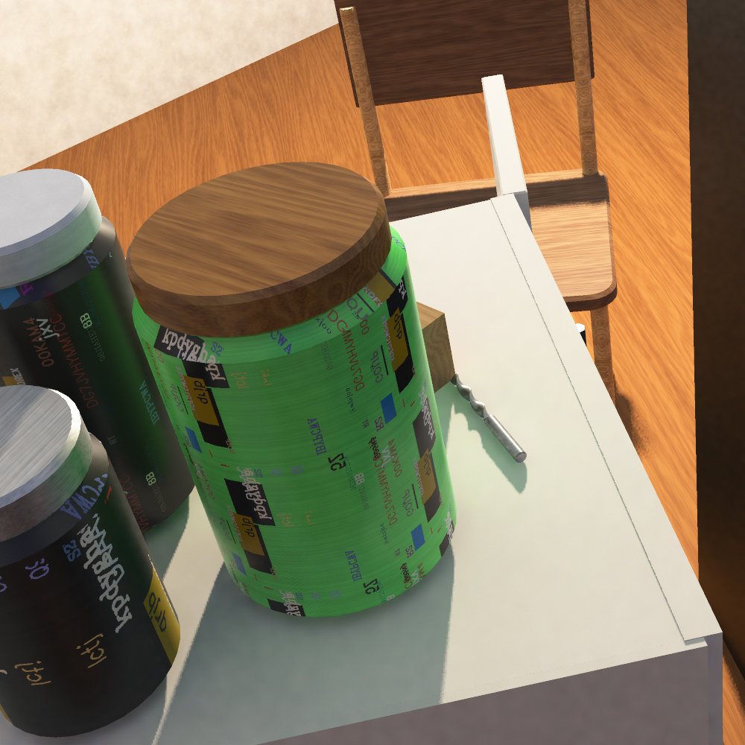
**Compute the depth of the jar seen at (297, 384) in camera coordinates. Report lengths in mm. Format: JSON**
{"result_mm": 335}

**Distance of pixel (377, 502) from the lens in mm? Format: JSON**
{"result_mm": 371}

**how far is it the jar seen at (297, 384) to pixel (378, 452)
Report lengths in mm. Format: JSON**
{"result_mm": 42}

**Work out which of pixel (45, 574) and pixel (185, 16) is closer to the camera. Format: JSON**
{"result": "pixel (45, 574)"}

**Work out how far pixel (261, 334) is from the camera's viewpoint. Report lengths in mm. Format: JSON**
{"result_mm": 329}

